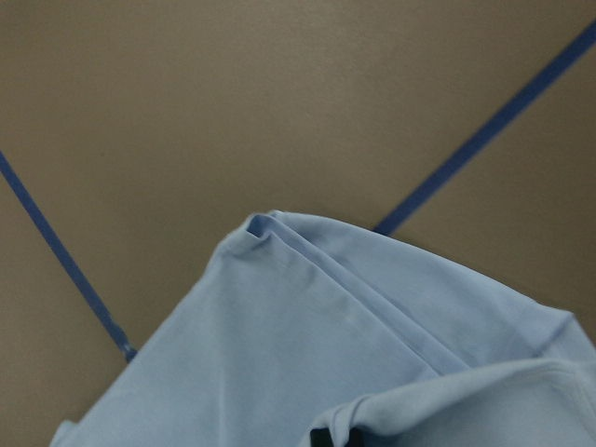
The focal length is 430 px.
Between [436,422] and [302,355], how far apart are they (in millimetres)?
85

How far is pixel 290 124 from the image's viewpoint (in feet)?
0.96

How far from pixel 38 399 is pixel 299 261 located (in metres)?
0.23

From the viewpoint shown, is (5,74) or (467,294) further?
(5,74)

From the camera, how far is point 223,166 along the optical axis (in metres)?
0.30

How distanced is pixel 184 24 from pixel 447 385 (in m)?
0.30

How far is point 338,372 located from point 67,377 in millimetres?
201

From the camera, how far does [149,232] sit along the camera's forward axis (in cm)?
31.1

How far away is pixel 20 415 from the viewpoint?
0.32m

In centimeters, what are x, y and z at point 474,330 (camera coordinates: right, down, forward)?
(9.9, 6.1, 24.4)

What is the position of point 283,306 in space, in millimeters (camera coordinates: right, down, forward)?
(-10, 54, 275)

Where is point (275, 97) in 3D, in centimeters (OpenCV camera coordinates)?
(-1.7, -8.6, 29.7)

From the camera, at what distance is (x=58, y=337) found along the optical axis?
32.1 cm

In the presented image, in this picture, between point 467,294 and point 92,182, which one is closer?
point 467,294

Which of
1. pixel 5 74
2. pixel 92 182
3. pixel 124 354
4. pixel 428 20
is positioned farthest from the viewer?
pixel 5 74

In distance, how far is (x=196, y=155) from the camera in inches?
12.12

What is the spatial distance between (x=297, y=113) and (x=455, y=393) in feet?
0.64

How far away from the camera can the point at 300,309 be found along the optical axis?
0.27 metres

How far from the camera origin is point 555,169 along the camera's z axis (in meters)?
0.24

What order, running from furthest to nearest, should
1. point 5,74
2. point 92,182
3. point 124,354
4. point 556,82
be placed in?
point 5,74, point 92,182, point 124,354, point 556,82

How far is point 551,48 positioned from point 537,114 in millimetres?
41

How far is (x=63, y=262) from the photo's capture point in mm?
329
